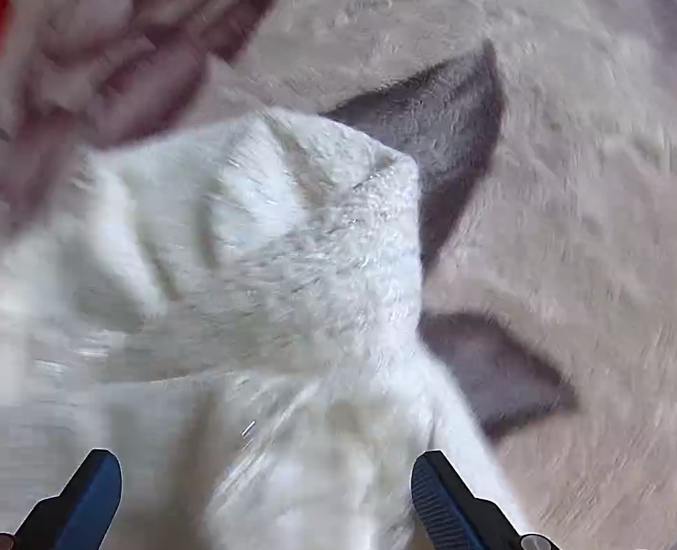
Q1. Does the gap between the lens and pixel [589, 433] exceed 99 mm? Yes or no?
A1. yes

Q2. Give the pixel coordinates of the floral blanket. (Use "not visible" if it's out of view.)
A2. [620, 158]

Q3. Say the depth of pixel [143, 42].
A3. approximately 309 mm

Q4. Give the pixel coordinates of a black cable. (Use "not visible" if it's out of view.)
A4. not visible

